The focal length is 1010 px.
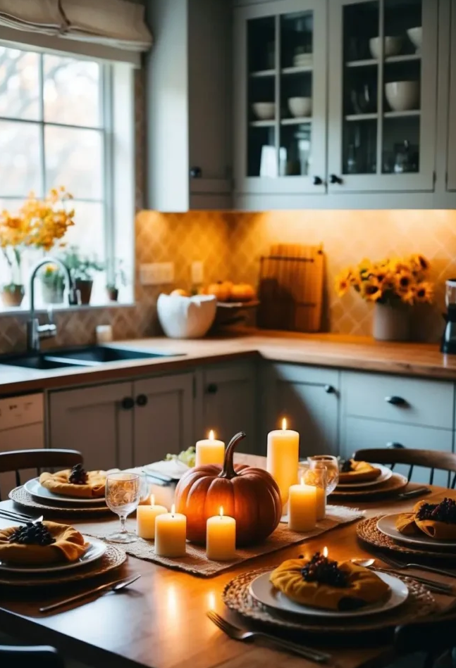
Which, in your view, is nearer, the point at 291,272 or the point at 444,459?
the point at 444,459

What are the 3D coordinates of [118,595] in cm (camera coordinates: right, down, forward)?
(-19, 46, 177)

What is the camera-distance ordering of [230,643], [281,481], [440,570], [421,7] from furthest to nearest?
[421,7] → [281,481] → [440,570] → [230,643]

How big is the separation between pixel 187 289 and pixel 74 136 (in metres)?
0.95

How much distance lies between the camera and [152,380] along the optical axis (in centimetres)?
392

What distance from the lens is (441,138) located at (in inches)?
158

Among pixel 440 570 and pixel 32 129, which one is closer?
pixel 440 570

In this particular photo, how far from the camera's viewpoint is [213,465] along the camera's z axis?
7.08ft

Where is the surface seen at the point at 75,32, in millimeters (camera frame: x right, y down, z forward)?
(-641, -1264, 4212)

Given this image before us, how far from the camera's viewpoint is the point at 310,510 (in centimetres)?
213

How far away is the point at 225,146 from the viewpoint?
4718mm

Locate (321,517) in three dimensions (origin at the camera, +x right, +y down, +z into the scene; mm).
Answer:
(205, 405, 2224)

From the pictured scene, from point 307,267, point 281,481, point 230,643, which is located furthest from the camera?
point 307,267

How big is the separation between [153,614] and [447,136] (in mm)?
2827

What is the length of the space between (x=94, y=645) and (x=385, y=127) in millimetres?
3077

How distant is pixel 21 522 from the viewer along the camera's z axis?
219 centimetres

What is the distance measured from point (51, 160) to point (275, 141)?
1.01 m

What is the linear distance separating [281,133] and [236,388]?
1193 mm

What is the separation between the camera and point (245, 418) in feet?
14.3

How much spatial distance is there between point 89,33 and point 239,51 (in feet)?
2.46

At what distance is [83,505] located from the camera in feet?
7.40

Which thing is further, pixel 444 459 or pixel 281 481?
pixel 444 459

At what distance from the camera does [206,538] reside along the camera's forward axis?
2.02 m
